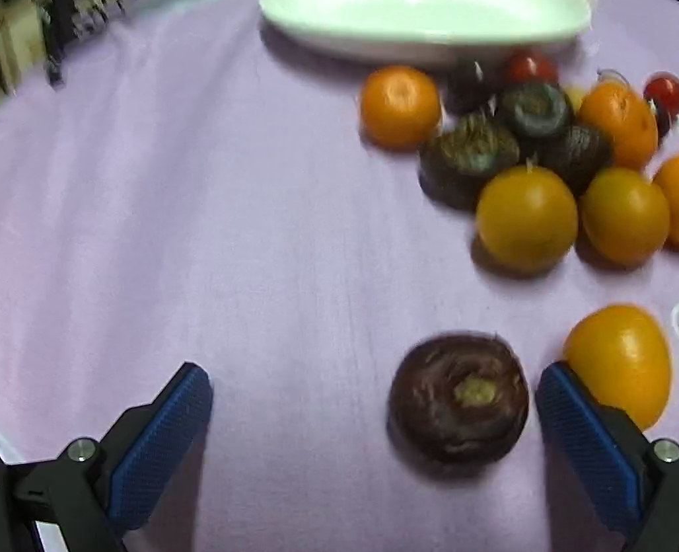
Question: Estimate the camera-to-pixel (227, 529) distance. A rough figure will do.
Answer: Estimated at 10 cm.

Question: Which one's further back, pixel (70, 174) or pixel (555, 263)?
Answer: Pixel (70, 174) is more distant.

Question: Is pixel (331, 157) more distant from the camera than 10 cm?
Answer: yes

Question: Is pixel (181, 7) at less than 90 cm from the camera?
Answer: yes

